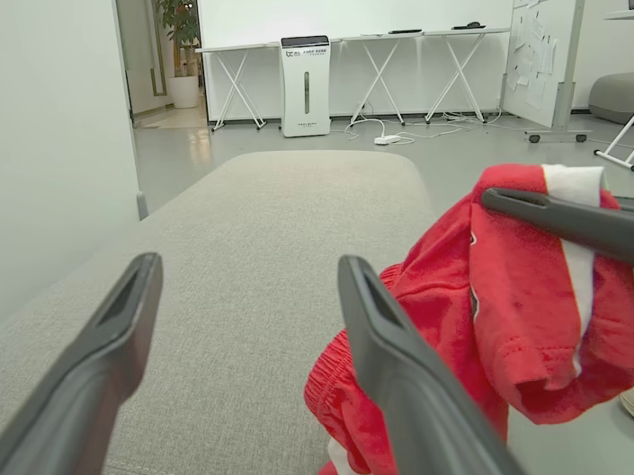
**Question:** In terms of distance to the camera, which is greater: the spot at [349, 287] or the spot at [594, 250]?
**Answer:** The spot at [594, 250].

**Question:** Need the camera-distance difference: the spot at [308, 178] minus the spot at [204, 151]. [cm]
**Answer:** -216.2 cm.

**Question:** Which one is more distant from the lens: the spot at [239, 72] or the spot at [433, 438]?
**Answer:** The spot at [239, 72].

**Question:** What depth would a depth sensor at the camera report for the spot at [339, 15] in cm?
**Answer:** 350.2 cm.

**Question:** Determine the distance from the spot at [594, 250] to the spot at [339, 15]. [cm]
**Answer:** 370.9 cm.

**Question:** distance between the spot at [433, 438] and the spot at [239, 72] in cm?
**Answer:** 394.6 cm.

